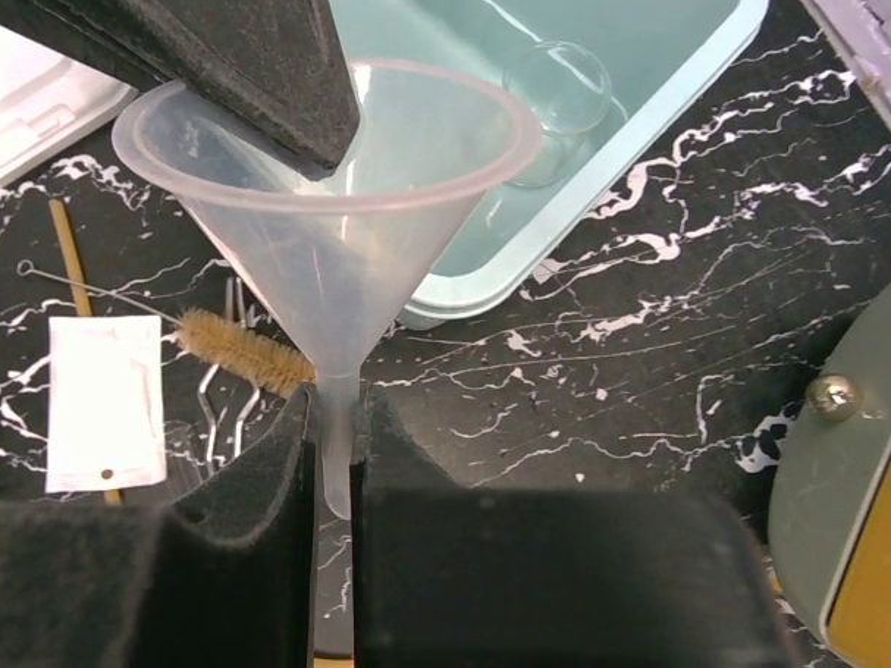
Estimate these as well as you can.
Measured across, the white packet at 104,401 comes to 2.3 in.
Based on the photo, the length of the white packet at 104,401 is estimated at 3.8 in.
The distance from the brown brush at 242,351 to the white packet at 104,401 is 3.2 in.
